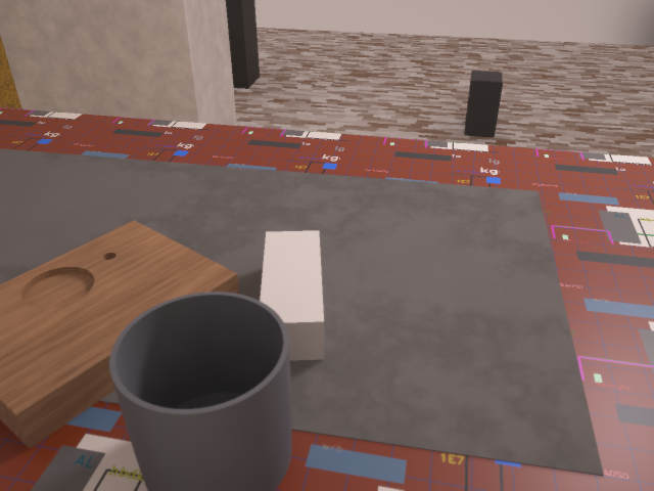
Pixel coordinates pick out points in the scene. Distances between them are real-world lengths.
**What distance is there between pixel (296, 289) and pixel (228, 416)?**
14 centimeters.

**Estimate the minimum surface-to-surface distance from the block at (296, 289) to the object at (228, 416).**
3 centimeters.

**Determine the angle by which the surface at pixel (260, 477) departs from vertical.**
2°.

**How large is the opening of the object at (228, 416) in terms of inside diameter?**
7 centimeters.

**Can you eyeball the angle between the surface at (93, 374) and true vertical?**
0°.

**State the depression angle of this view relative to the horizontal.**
33°.

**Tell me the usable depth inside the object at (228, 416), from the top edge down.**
7 centimeters.

